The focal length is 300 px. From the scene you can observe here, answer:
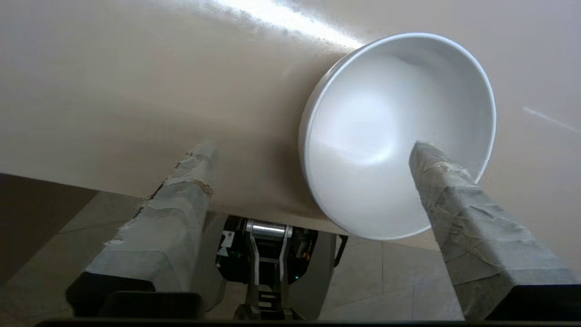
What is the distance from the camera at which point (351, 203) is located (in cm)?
18.1

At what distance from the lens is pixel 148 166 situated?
0.195 metres

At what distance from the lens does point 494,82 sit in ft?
0.788

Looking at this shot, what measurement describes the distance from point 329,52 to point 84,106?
0.518ft

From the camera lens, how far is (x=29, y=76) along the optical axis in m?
0.165

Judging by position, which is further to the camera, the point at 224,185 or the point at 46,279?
the point at 46,279

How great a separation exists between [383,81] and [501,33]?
0.120 metres

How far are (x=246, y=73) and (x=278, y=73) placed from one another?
2.1 centimetres

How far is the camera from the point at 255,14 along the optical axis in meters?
0.182

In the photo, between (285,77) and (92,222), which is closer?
(285,77)

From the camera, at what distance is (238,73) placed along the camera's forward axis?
0.191m

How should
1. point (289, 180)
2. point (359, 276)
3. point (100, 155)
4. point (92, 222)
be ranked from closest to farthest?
point (100, 155) < point (289, 180) < point (92, 222) < point (359, 276)

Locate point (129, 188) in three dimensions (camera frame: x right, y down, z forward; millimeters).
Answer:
(-107, 14, 195)

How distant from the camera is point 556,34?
0.240m

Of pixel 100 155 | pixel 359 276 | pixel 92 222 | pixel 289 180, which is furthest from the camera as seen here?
pixel 359 276

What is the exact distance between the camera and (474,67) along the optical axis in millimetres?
154

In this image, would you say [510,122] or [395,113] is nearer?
[395,113]

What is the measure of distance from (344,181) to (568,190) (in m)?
0.276

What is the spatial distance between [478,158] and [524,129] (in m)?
0.135

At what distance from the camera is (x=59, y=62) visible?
16.6 centimetres

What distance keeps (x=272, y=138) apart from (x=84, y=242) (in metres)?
1.216

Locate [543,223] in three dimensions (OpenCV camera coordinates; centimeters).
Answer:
(26.8, 5.9, 30.8)

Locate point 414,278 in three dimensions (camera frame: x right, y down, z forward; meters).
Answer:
(0.623, 0.557, 1.469)
